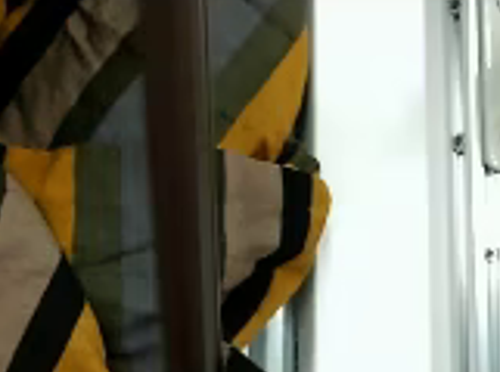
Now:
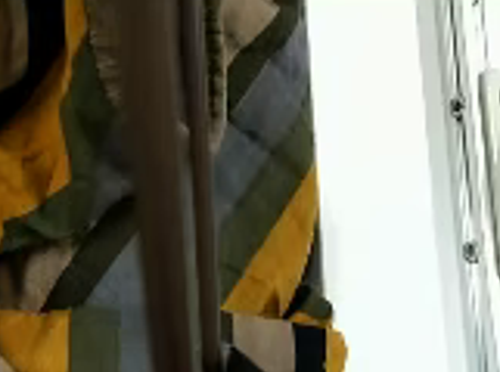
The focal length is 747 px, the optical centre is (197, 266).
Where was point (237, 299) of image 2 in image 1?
[230, 141]
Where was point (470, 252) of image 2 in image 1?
[457, 143]
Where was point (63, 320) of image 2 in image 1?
[69, 155]
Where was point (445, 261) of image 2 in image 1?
[434, 151]
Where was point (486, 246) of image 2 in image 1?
[472, 137]
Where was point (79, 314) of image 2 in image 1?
[84, 150]
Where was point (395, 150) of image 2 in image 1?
[394, 43]
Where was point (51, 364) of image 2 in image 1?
[58, 191]
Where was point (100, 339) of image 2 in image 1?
[104, 172]
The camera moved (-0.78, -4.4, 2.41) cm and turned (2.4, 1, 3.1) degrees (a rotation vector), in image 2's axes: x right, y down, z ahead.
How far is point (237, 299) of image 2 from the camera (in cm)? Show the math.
In image 1: (230, 141)
Lens distortion: small
With the camera's turn undone = (230, 141) rotated by (-2.4, -1, -3.1) degrees = (211, 172)
Parallax in y = 172 - 299 = -127 px
Pixels from centre = 172 - 266 = -94 px
Depth = (focal length * move down - pixels from centre * move ahead) / parallax = (747 * (-4.4) - (-94) * 2.41) / (-127) = (-3286.8 - (-226.54)) / (-127) = -3060.26 / (-127) = 24.1 cm
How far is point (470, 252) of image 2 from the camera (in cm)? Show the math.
In image 1: (457, 143)
Lens distortion: small
With the camera's turn undone = (457, 143) rotated by (-2.4, -1, -3.1) degrees = (435, 162)
Parallax in y = 162 - 252 = -90 px
Pixels from centre = 162 - 266 = -104 px
Depth = (focal length * move down - pixels from centre * move ahead) / parallax = (747 * (-4.4) - (-104) * 2.41) / (-90) = (-3286.8 - (-250.64)) / (-90) = -3036.16 / (-90) = 33.7 cm
